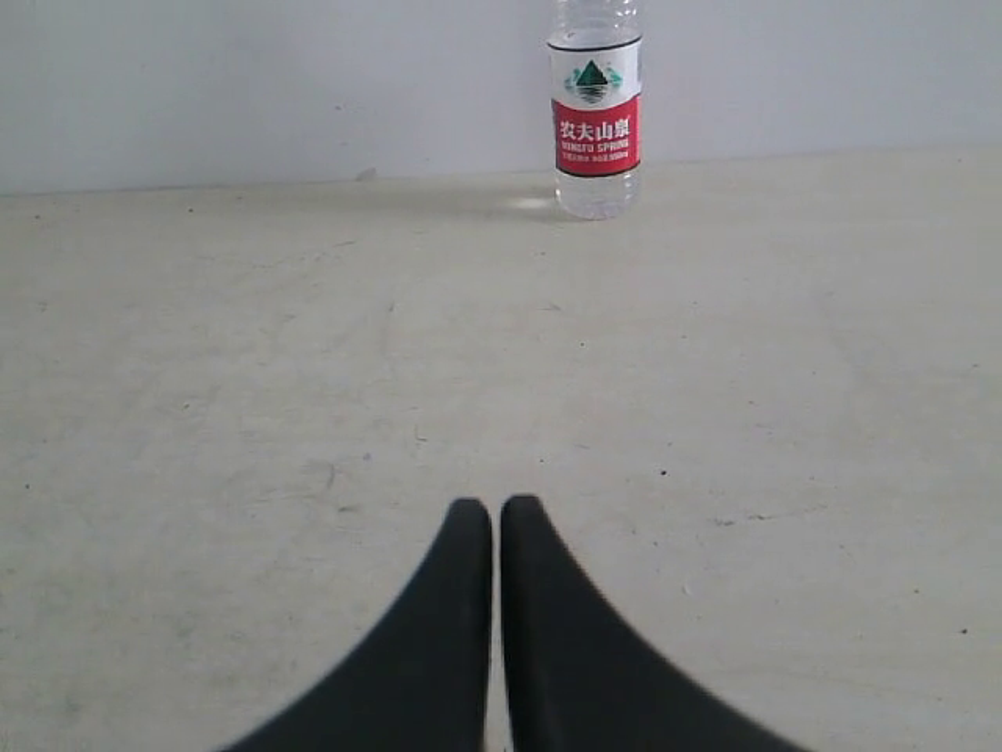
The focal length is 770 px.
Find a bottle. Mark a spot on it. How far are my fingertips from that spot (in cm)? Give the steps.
Where the fingertips would meet: pixel (508, 562), depth ≈ 12.0 cm
Bottle: pixel (592, 43), depth ≈ 50.8 cm
Forward = object depth − fingertip depth = 50.8 − 12.0 = 38.8 cm
Right of the fingertips ≈ 6.0 cm
Down from the fingertips ≈ -23.2 cm
Straight-line distance = √(forward² + right² + down²) = √(38.8² + 6.0² + (-23.2)²) = 45.6 cm
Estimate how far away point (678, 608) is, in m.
0.306
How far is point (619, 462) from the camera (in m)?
0.374
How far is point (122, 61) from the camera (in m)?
0.659
